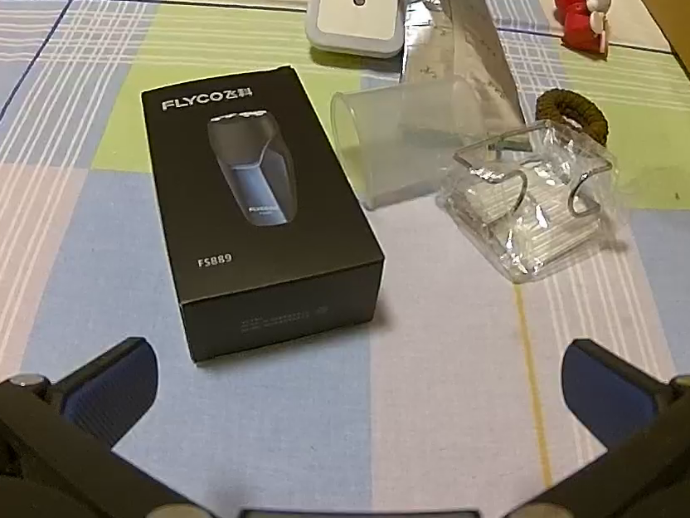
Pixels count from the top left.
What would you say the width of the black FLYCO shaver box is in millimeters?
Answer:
Something like 78 mm.
